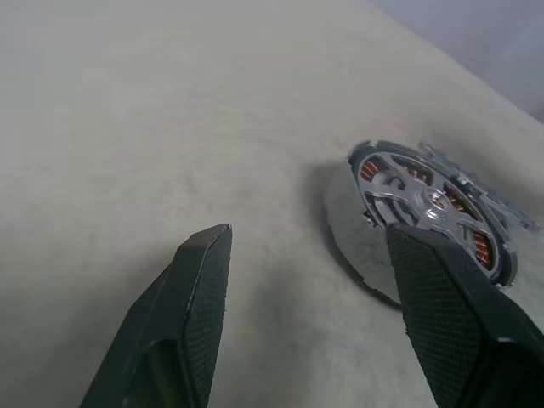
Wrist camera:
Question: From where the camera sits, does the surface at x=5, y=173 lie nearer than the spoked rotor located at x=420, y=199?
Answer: yes

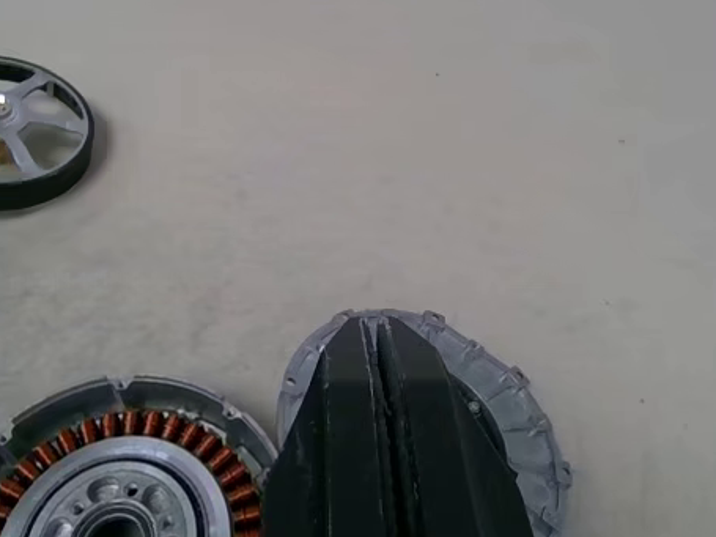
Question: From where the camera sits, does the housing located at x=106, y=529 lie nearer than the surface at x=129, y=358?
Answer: yes

